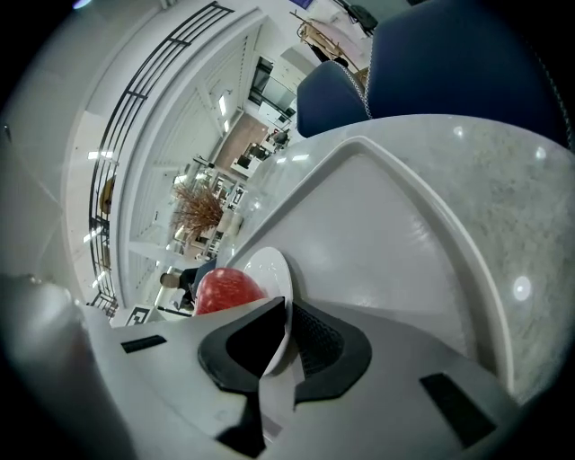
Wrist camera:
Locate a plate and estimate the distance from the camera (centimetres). column 269, row 265, 16.1 cm
